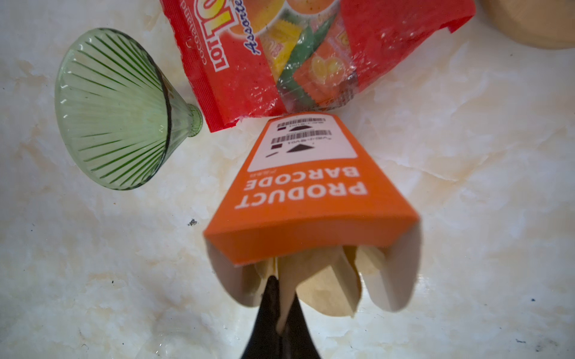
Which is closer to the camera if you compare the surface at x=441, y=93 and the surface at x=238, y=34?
The surface at x=238, y=34.

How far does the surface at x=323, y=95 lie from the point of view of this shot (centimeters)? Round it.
14 cm.

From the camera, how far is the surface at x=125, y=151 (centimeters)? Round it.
16 cm.

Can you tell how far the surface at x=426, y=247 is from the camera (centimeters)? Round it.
18 cm.

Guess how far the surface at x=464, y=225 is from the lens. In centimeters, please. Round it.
17 cm.

